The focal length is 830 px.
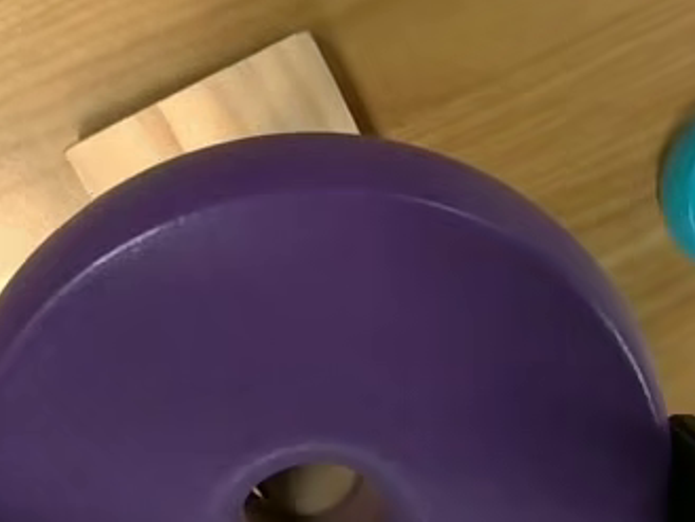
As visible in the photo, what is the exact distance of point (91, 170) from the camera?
0.249 metres

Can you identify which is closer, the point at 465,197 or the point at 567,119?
the point at 465,197

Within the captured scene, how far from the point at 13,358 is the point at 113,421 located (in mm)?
11

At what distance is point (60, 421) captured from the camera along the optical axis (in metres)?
0.076

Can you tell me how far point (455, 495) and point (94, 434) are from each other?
3.5 centimetres

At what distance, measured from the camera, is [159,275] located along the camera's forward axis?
0.073 meters

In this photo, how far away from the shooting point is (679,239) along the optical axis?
295 mm

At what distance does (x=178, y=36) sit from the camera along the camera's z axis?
259mm

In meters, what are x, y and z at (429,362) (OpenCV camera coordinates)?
(0.008, 0.009, 0.078)

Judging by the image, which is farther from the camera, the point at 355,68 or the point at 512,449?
the point at 355,68

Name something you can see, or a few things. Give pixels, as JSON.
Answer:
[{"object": "purple ring", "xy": [307, 261]}]

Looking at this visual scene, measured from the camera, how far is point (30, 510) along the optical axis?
77 millimetres

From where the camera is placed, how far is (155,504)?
0.258 ft

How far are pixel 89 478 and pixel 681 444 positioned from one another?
58mm

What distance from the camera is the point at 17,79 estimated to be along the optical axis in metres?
0.254

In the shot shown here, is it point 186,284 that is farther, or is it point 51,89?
point 51,89

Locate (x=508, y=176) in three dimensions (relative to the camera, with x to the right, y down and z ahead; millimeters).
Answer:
(56, -30, 290)

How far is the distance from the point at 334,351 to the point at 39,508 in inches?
1.23
